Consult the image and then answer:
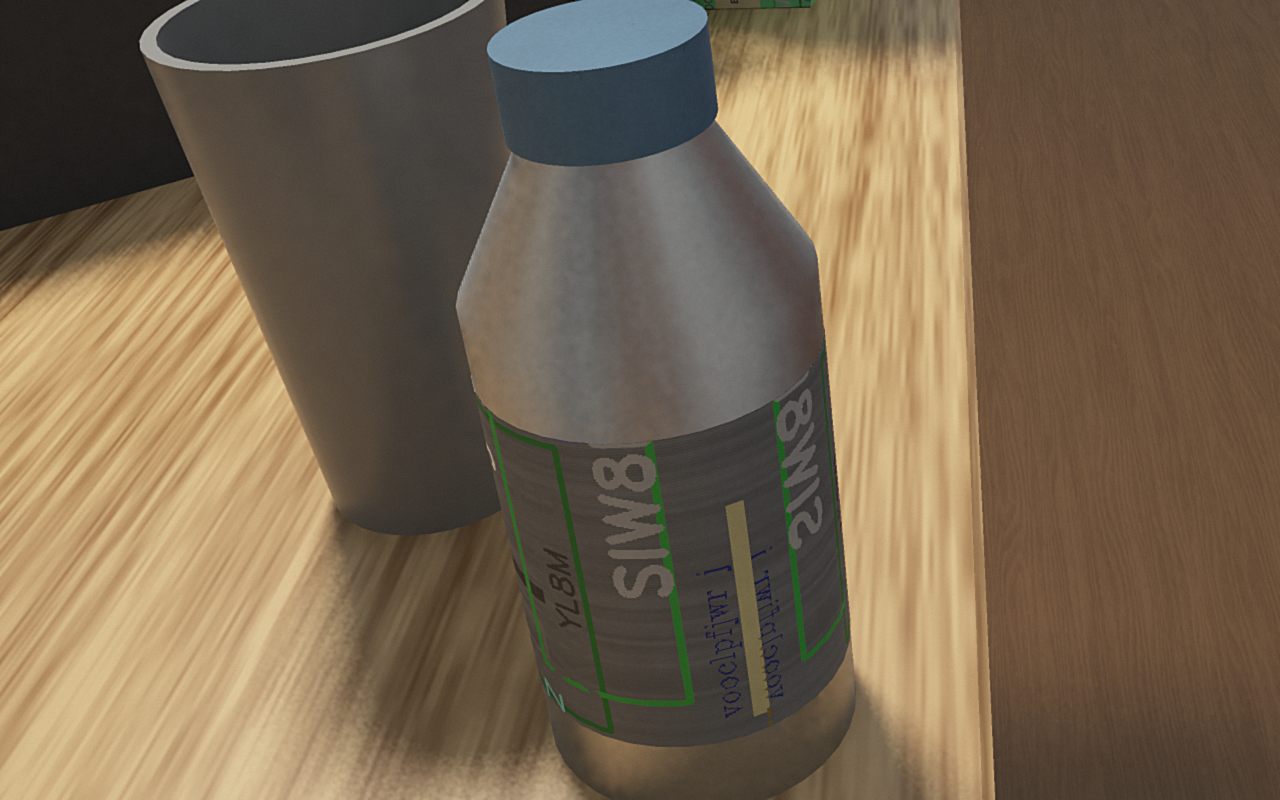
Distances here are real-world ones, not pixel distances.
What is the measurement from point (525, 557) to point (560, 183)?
0.061 m

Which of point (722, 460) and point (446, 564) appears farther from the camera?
point (446, 564)

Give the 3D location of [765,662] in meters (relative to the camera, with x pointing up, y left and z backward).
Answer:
(-0.040, -0.019, -0.235)

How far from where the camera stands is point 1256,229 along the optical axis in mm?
2275

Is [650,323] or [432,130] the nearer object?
[650,323]

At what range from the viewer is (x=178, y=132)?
286 mm

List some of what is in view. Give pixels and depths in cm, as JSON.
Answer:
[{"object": "bottle", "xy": [658, 416], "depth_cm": 20.9}]

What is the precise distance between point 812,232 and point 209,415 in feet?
0.543

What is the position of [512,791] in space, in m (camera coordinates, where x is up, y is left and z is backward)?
(-0.065, 0.021, -0.259)

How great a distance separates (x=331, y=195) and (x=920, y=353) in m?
0.148

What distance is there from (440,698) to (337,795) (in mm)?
27

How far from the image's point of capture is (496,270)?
0.703 feet

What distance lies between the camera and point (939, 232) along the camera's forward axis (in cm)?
41.0

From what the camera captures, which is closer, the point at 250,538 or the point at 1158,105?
the point at 250,538

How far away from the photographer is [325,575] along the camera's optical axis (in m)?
0.318

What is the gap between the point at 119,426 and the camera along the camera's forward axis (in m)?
0.383

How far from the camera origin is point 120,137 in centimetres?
50.7

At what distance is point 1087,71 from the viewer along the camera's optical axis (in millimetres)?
2882
